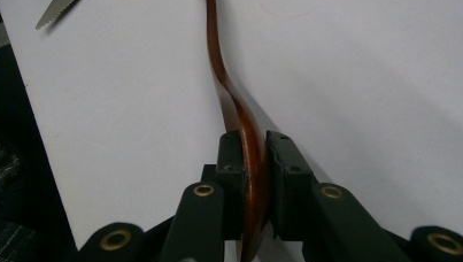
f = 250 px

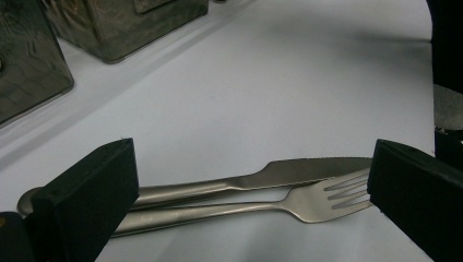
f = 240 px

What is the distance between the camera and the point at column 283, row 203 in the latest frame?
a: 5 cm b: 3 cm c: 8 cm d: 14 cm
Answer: d
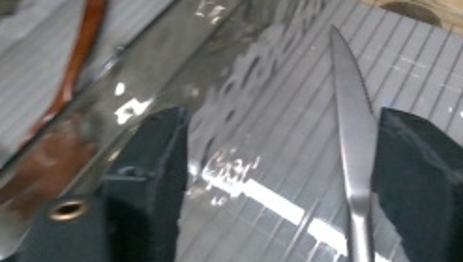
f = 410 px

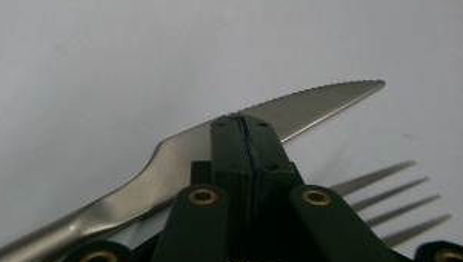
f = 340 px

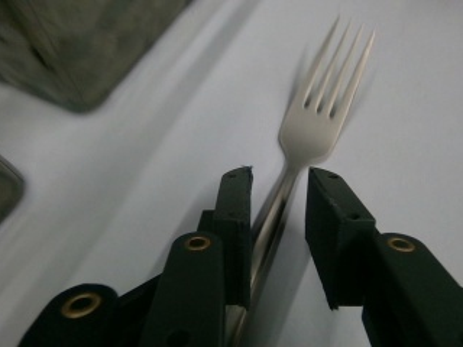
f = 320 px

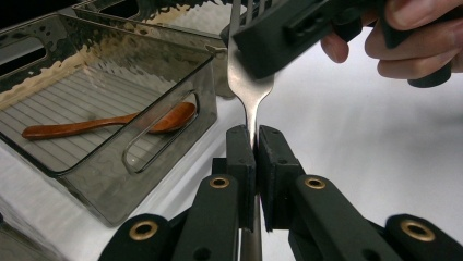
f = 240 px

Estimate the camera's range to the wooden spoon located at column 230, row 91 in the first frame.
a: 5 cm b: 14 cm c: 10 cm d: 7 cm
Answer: c
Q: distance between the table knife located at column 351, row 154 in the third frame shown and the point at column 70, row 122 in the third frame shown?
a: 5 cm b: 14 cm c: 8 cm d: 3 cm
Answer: b
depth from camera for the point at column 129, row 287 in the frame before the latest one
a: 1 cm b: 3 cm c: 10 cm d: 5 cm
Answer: c
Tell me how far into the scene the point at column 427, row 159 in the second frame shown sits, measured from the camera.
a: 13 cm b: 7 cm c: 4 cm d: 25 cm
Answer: b
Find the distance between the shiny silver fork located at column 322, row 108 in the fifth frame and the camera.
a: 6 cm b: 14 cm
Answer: b
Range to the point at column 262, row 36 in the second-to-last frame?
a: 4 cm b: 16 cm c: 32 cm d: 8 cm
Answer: b
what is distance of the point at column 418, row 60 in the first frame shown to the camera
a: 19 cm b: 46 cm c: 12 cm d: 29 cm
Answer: c
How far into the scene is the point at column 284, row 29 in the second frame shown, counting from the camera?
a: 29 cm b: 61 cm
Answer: a
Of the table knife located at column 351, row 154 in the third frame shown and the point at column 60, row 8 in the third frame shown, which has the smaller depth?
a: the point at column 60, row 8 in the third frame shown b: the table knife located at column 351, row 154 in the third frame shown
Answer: b
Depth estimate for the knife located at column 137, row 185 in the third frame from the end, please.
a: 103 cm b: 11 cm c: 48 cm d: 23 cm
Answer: b
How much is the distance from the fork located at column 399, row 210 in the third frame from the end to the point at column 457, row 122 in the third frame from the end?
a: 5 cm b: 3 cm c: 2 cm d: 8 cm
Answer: a
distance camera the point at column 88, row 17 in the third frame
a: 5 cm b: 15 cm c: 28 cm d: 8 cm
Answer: c
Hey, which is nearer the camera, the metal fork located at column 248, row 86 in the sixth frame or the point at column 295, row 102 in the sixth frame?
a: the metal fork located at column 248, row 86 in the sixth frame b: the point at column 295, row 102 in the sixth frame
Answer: a
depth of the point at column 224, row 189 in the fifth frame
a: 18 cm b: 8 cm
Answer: b
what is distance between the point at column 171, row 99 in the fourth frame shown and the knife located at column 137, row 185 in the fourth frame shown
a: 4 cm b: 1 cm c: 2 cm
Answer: a
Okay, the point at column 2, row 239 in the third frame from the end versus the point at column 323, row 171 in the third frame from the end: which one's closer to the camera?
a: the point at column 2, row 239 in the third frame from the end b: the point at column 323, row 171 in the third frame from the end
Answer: a
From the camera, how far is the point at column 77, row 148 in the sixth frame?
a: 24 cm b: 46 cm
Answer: a
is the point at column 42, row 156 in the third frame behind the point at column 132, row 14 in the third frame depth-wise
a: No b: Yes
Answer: a
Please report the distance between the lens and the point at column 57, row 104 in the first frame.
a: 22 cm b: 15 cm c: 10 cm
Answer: b
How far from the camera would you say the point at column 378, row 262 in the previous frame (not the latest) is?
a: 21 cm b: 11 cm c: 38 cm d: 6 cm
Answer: d
